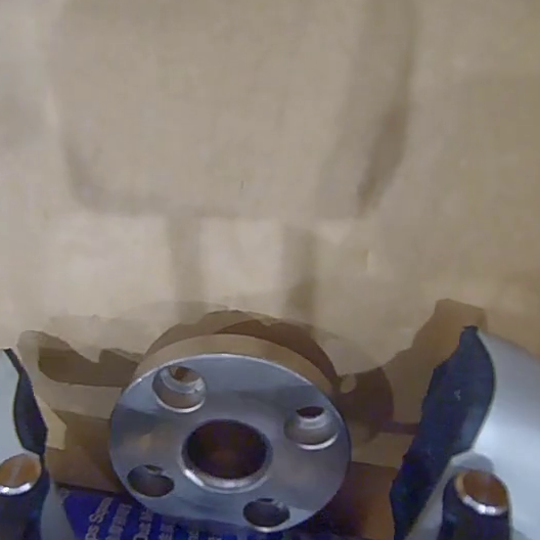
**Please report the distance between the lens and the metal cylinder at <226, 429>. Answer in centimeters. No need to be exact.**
12 centimeters

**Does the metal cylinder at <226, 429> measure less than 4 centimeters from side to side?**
No

